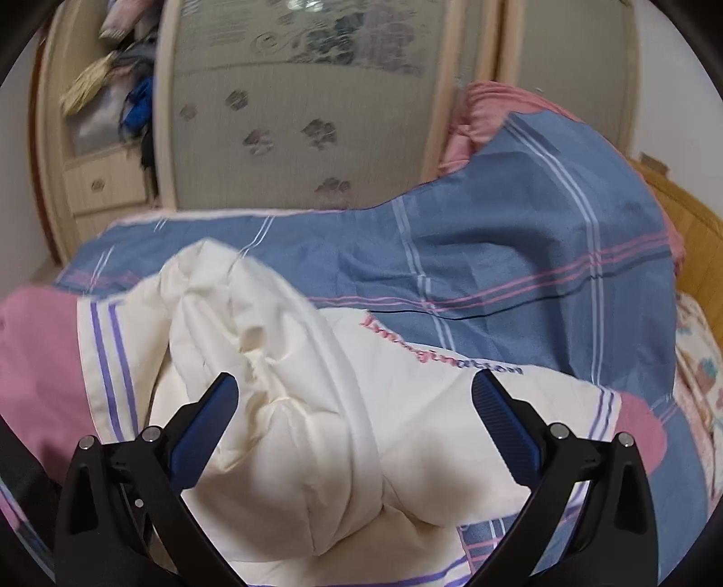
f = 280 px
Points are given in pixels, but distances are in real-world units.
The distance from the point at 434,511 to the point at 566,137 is 54.8 cm.
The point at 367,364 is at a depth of 27.7 cm.
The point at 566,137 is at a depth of 31.4 cm.
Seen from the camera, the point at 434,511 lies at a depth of 16.2 cm.
